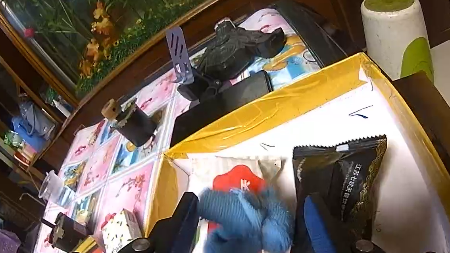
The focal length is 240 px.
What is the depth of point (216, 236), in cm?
13.1
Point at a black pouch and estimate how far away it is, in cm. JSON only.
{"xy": [338, 177], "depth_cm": 14.4}
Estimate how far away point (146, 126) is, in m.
0.40
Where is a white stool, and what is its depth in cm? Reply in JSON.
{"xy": [393, 34], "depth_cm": 78.6}
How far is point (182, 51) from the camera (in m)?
0.32
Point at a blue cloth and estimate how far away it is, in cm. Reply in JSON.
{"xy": [247, 224], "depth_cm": 13.1}
